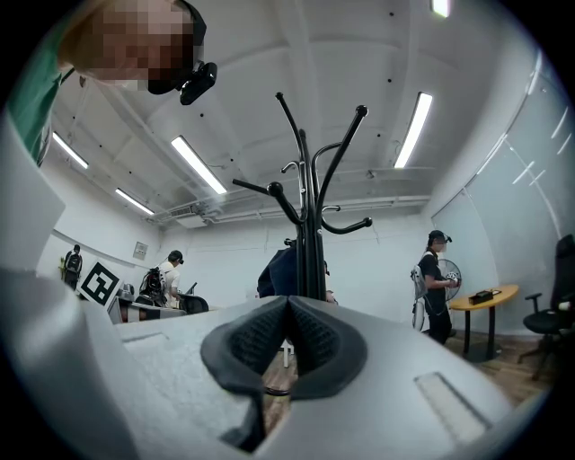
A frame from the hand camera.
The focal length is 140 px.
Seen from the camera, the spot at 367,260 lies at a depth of 253 centimeters.
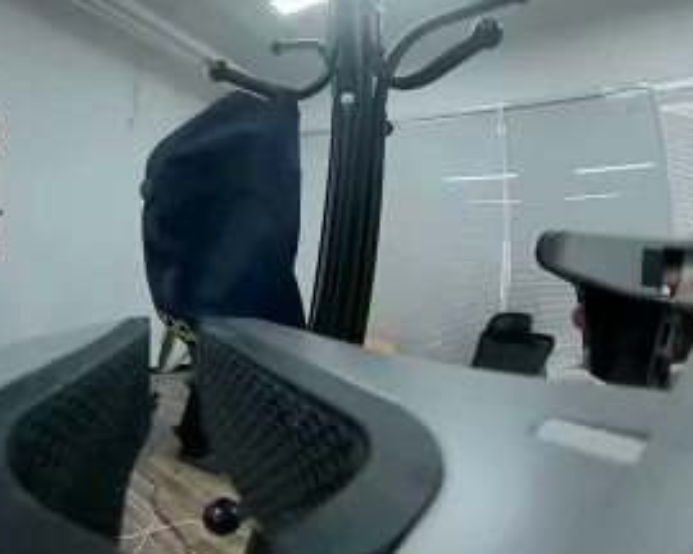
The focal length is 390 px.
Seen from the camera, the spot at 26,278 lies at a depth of 211 centimeters.
